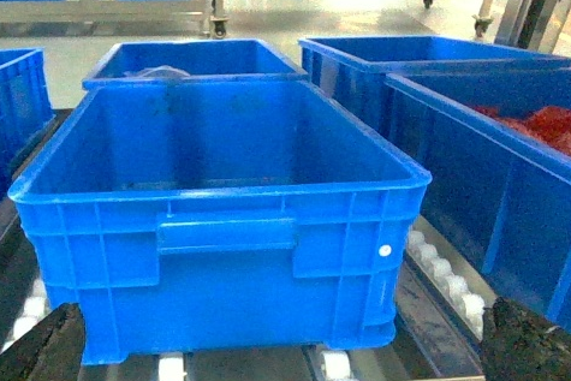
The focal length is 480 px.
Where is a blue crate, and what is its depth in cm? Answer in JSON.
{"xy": [233, 213], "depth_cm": 36.2}
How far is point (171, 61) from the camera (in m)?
1.088
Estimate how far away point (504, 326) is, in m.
0.090
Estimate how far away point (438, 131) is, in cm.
66.4
